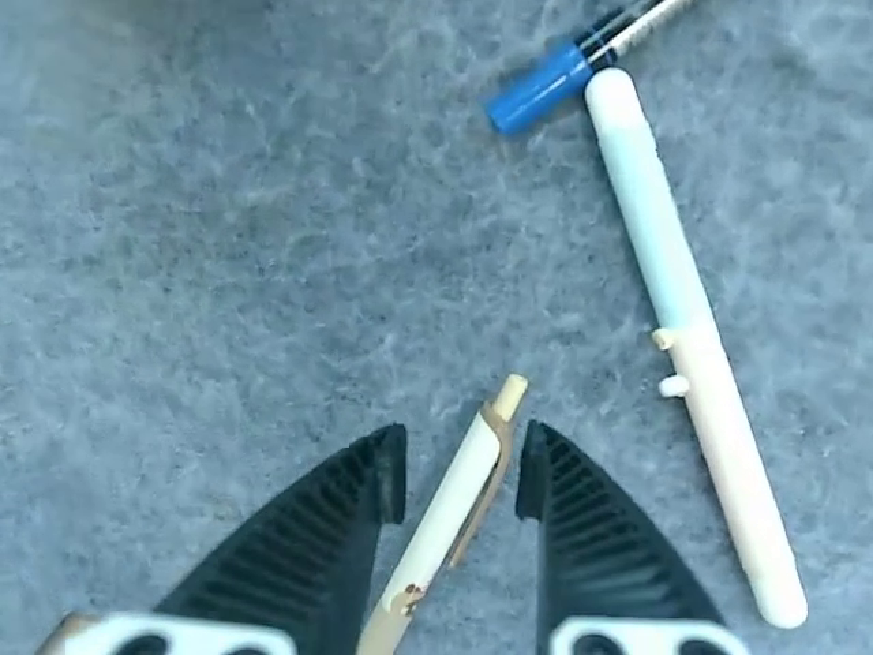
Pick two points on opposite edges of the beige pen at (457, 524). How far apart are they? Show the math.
Physical size ~ 1.5 cm
Edge pixels: (427, 509), (474, 533)
Apparent size = sqrt((474 - 427)**2 + (533 - 509)**2) = 53 px
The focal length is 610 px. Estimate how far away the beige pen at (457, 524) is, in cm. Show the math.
Distance = focal length * physical size / apparent size = 610 * 1.5 / 53 = 17.3 cm
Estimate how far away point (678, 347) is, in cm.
14.9
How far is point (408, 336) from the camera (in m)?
0.17
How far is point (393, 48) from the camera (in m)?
0.16
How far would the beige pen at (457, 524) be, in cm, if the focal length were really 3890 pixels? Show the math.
Distance = focal length * physical size / apparent size = 3890 * 1.5 / 53 = 110.1 cm
